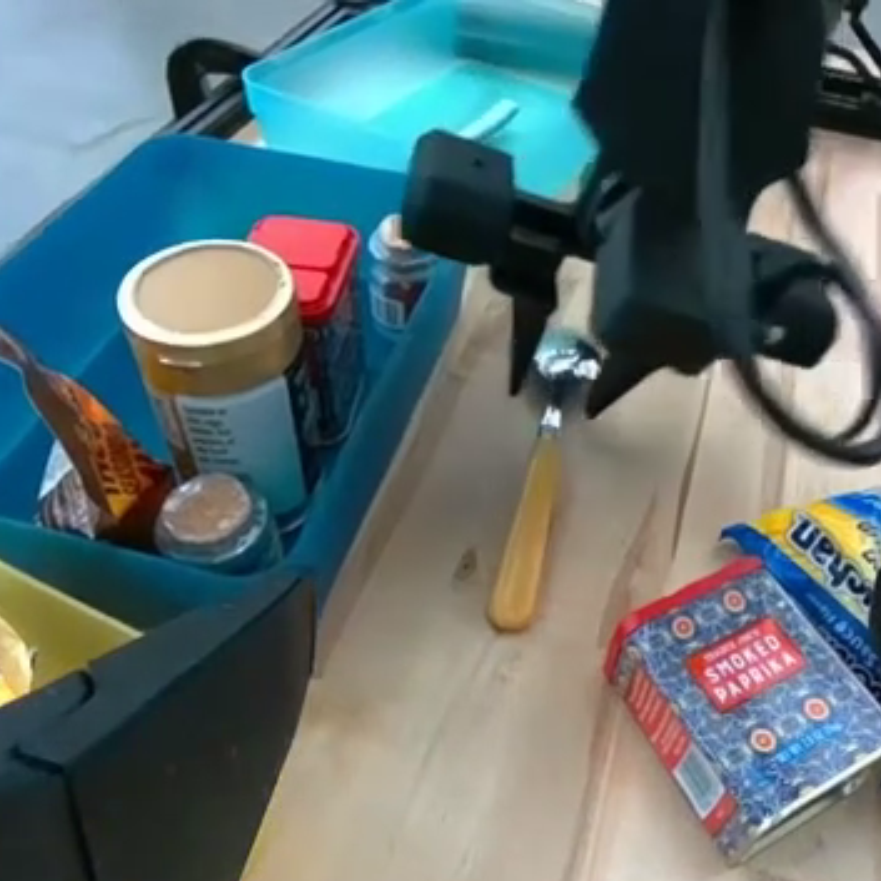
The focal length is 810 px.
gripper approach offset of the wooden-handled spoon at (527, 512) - 9.2 inches
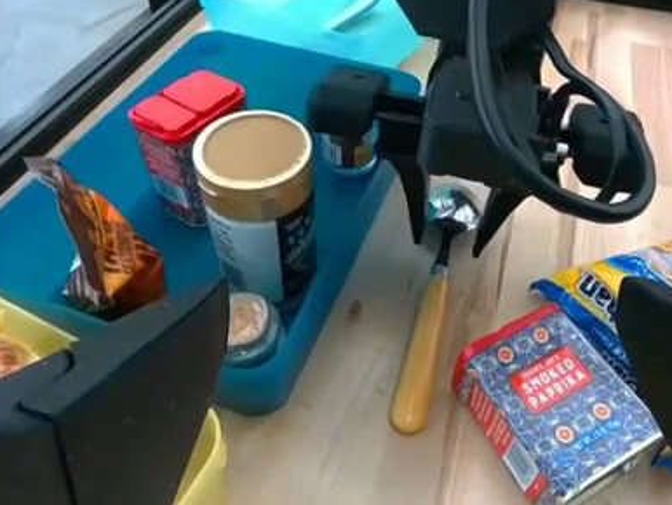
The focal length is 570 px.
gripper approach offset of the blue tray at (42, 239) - 8.4 inches
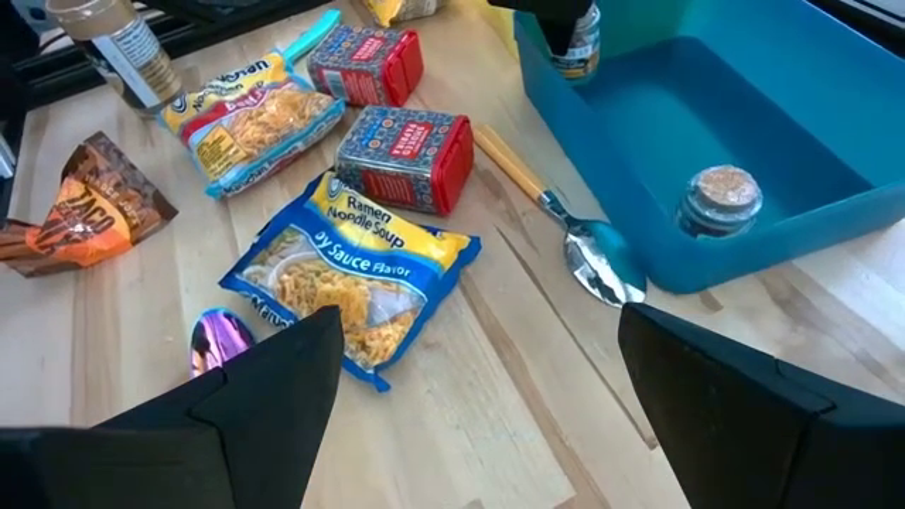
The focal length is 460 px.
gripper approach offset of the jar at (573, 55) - 11.6 inches
